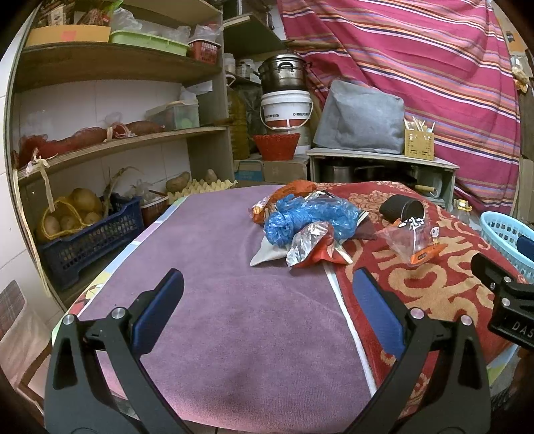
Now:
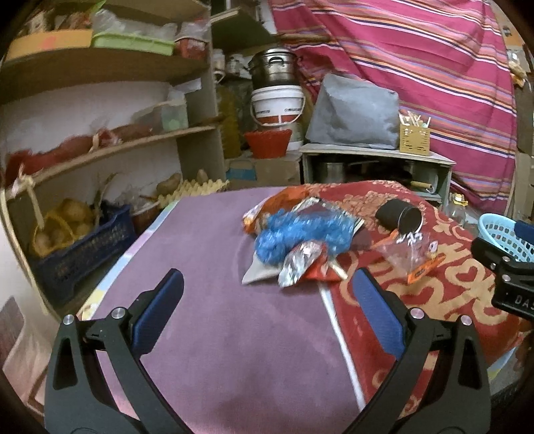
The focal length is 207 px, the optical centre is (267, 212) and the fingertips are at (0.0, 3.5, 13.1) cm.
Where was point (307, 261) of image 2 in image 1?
[314, 242]
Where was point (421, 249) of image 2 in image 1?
[423, 233]
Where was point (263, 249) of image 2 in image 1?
[272, 228]
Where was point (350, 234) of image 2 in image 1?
[355, 221]
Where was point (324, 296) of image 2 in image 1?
[330, 278]
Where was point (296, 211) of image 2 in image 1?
[304, 199]
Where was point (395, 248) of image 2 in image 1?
[398, 237]
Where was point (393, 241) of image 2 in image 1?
[396, 227]
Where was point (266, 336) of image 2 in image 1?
[273, 312]
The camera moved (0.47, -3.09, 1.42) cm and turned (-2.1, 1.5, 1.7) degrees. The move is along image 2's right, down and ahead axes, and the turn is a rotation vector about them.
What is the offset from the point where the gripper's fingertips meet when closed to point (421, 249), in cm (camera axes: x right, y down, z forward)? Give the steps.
In image 1: (423, 233)
Lens distortion: too large to triangulate
Depth ≈ 19.0 cm
Right of the camera ≈ 18.2 cm
Down from the camera ≈ 4.3 cm
From the fingertips = (right, down, depth) − fingertips = (18.2, 4.3, 19.0) − (0.0, 3.5, 13.1) = (18.2, 0.8, 5.9) cm
Would closing now pinch that exact spot? no
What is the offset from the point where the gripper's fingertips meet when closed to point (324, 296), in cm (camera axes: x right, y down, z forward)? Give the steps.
In image 1: (330, 278)
Lens distortion: too large to triangulate
Depth ≈ 22.7 cm
Right of the camera ≈ 6.9 cm
Down from the camera ≈ 10.1 cm
From the fingertips = (right, down, depth) − fingertips = (6.9, 10.1, 22.7) − (0.0, 3.5, 13.1) = (6.9, 6.6, 9.6) cm
Would closing now pinch that exact spot? no
